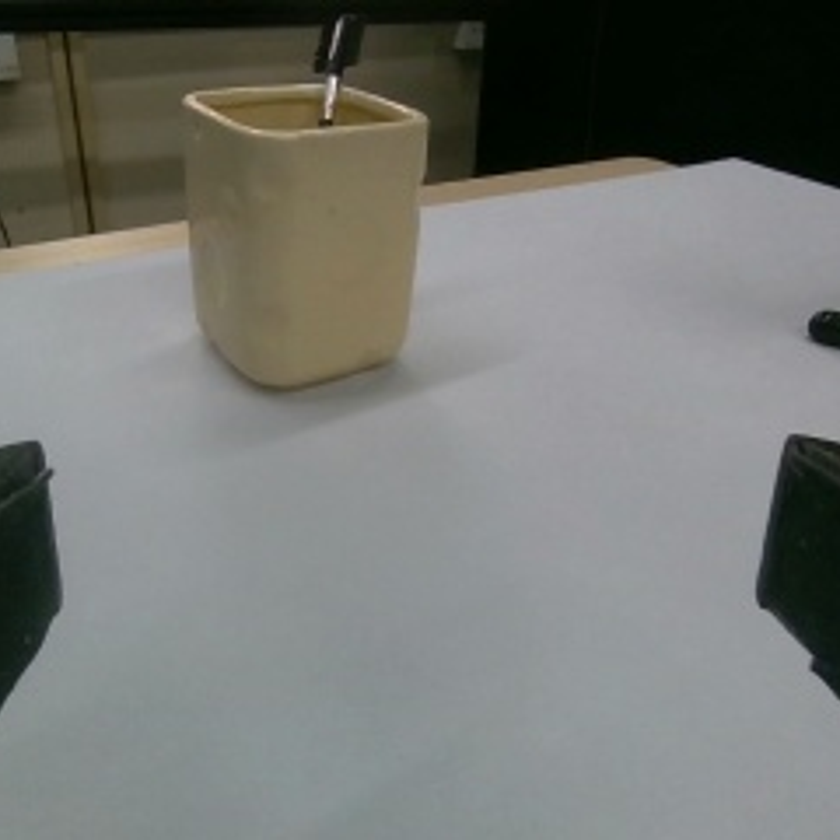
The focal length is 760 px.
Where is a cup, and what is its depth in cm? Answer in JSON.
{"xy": [302, 229], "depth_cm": 28.3}
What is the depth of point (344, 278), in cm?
30.5
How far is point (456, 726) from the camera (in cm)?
19.6
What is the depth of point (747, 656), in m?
0.218
